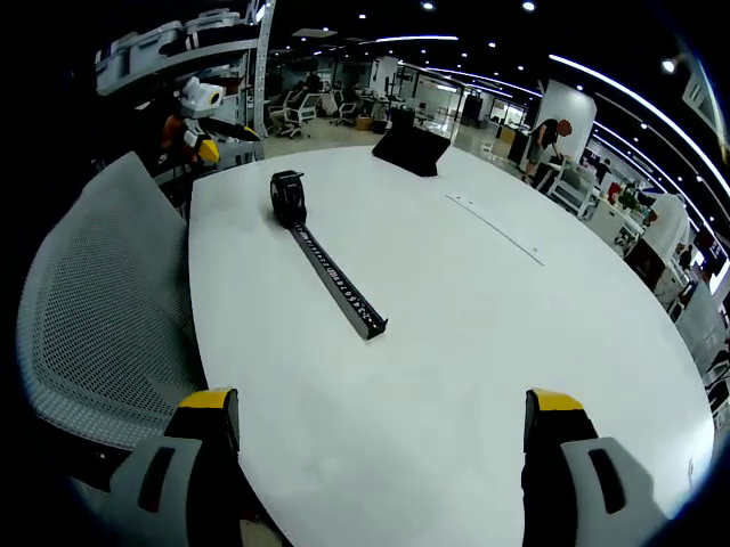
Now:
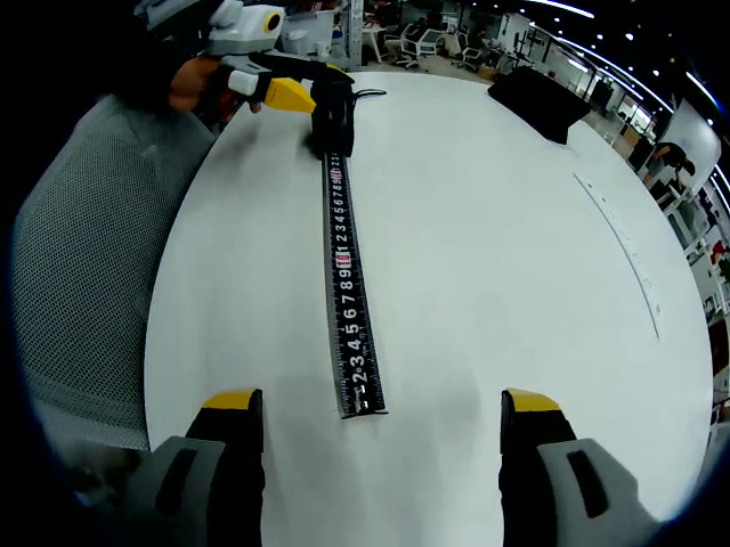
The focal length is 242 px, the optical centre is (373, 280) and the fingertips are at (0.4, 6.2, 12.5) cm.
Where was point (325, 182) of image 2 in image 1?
[302, 244]
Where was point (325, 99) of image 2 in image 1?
[280, 190]
